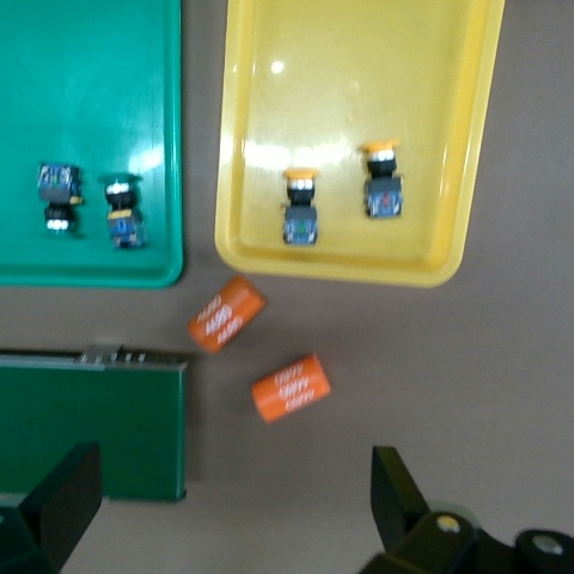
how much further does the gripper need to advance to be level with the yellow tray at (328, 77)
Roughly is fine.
Approx. 344 mm
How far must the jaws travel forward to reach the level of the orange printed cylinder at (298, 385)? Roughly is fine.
Approx. 340 mm
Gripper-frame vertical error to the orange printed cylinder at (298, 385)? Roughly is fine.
87 mm down
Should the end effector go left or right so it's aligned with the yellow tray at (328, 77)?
Right
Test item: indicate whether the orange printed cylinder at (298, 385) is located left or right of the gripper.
Right
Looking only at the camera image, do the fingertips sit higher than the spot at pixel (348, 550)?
Yes
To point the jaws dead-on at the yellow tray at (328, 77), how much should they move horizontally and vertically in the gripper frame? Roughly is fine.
74 mm right, 242 mm up
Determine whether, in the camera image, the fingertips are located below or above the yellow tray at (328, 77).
Below
